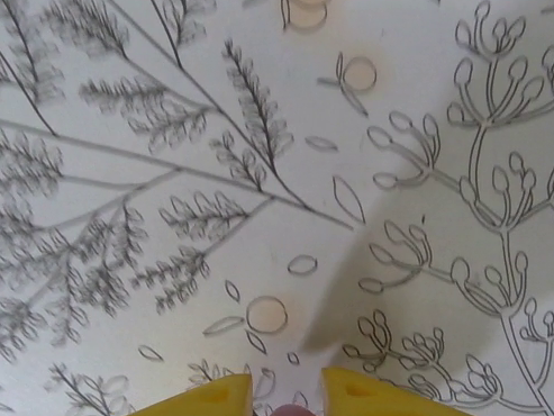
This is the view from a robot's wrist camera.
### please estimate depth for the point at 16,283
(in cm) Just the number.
9.6

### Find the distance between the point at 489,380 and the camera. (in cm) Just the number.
9.9

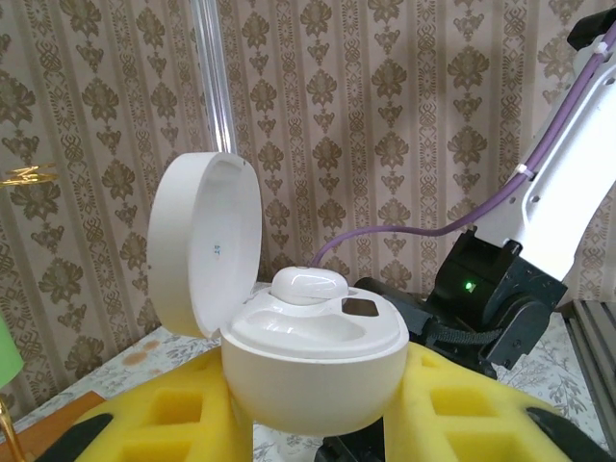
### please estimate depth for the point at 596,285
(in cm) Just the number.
66.3

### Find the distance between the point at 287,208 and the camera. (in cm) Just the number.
89.3

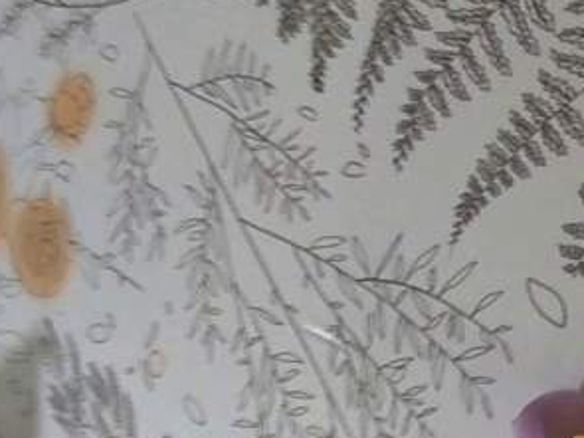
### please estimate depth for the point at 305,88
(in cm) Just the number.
15.8

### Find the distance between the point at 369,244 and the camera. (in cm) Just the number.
14.7

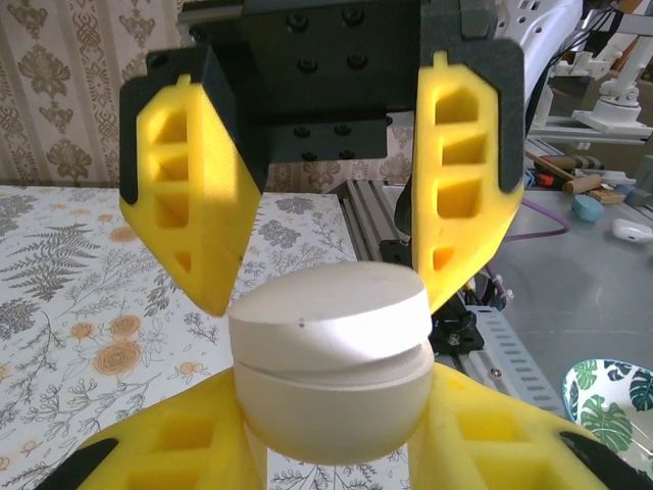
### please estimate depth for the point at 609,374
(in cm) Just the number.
33.7

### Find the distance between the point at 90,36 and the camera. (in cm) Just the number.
56.1

